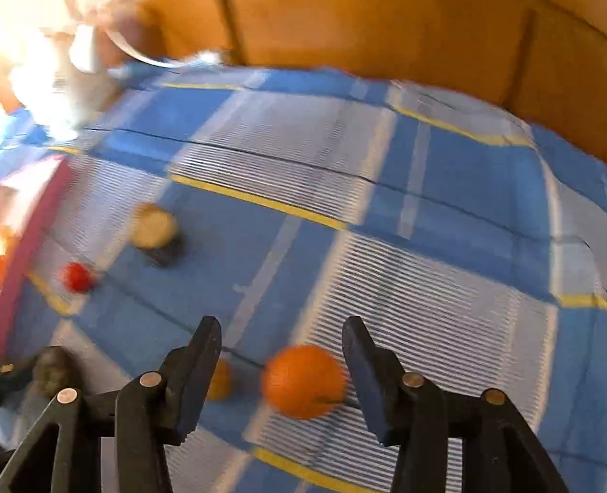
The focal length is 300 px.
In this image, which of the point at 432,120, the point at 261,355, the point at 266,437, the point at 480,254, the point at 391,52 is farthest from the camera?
the point at 391,52

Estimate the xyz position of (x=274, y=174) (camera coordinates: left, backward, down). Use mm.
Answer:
(23, -231, -58)

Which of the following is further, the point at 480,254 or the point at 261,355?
the point at 480,254

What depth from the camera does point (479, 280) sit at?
0.563ft

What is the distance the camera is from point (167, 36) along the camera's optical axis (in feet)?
1.16

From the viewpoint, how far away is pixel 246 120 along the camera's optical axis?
275 mm

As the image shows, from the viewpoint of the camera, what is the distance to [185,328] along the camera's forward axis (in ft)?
0.56

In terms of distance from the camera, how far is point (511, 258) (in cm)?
17.6

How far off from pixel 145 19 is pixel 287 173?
41.7cm

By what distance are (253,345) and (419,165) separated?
18.9cm

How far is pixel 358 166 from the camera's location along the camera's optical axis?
22.9 cm

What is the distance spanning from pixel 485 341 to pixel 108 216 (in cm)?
31.1

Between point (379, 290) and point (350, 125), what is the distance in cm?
16.1

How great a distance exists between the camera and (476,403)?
0.07m

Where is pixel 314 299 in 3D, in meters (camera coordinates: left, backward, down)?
(-0.007, -0.176, 0.032)

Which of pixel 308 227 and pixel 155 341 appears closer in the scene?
pixel 155 341

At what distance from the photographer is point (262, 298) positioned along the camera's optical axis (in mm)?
179
